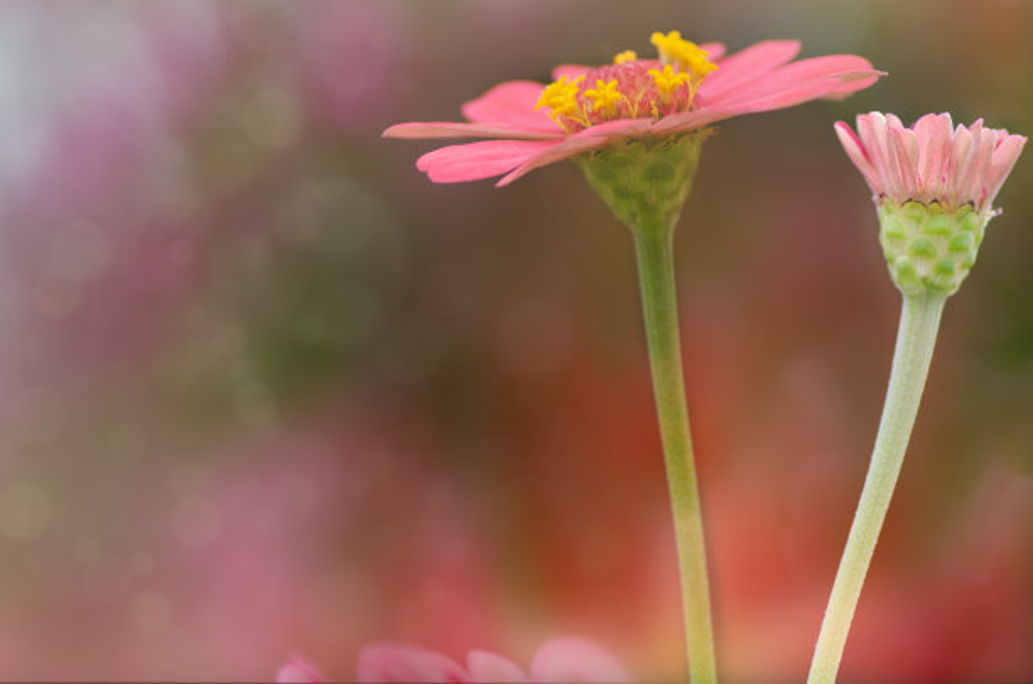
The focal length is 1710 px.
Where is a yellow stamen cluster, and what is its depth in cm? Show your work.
Position in the image: (630, 86)
Edge pixels: (535, 108), (716, 65)
Size in pixels = √((716 - 535)² + (108 - 65)²) = 186 px
Actual size ≈ 2.1 cm
Depth = focal length × actual size / size in pixels = 1710 × 2.1 / 186 = 19.3 cm
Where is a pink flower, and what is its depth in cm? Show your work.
Position in the image: (627, 103)
Edge pixels: (383, 134), (866, 59)
Size in pixels = √((866 - 383)² + (134 - 59)²) = 489 px
Actual size ≈ 5.5 cm
Depth = focal length × actual size / size in pixels = 1710 × 5.5 / 489 = 19.2 cm
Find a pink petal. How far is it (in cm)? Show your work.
Position in the image: (466, 130)
Edge pixels: (385, 130), (564, 134)
Size in pixels = √((564 - 385)² + (134 - 130)²) = 179 px
Actual size ≈ 1.8 cm
Depth = focal length × actual size / size in pixels = 1710 × 1.8 / 179 = 17.2 cm
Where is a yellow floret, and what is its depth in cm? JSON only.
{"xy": [682, 54], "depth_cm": 19.6}
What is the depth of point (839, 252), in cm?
25.6
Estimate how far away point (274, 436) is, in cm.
25.2
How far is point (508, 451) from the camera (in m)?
0.256
